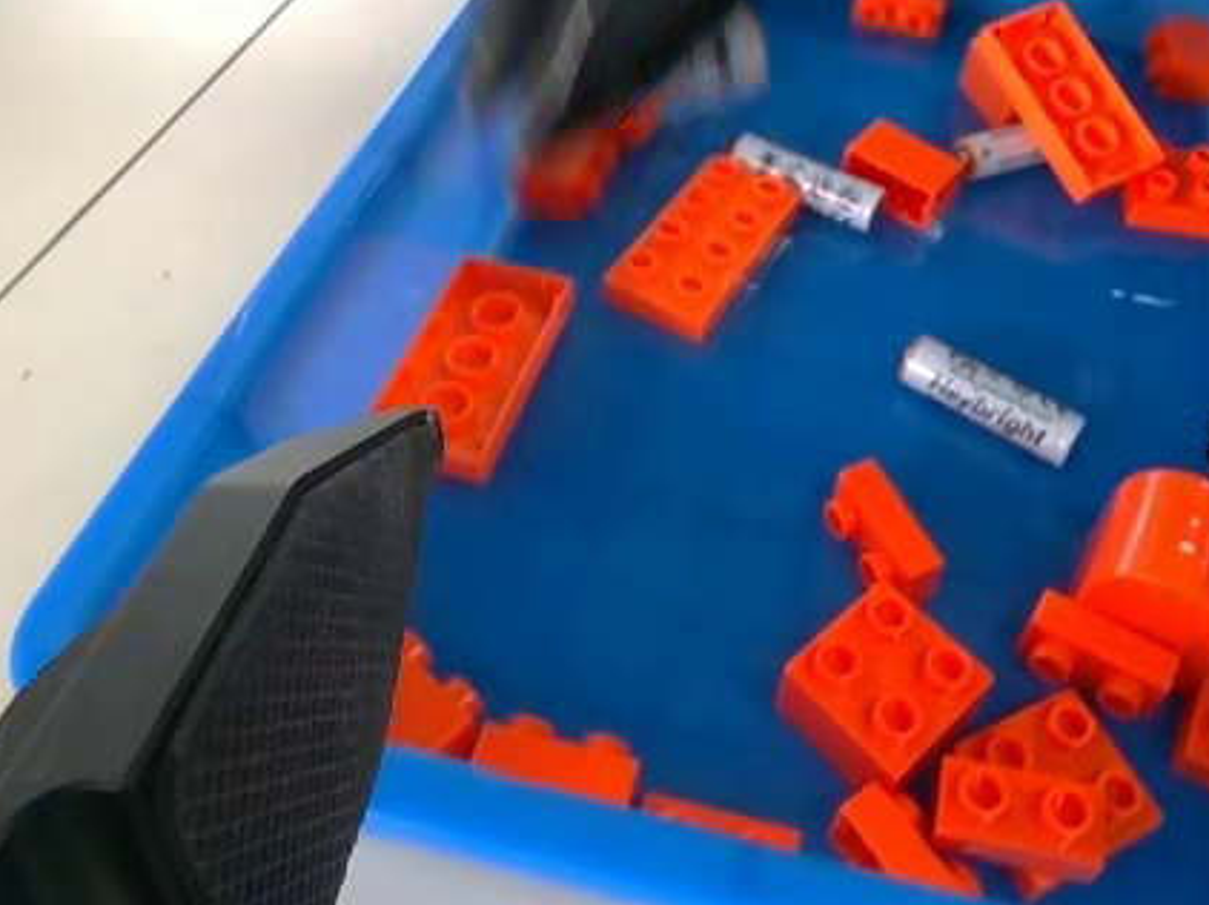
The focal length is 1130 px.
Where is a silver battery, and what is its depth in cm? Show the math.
Pixel: (943, 373)
Edges: (904, 355), (1072, 442)
Size in pixels = √((1072 − 904)² + (442 − 355)²) = 189 px
Real size ≈ 4.5 cm
Distance = focal length × real size / size in pixels = 1130 × 4.5 / 189 = 26.9 cm
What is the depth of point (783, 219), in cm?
30.9
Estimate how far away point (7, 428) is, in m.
0.265
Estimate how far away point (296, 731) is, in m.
0.070
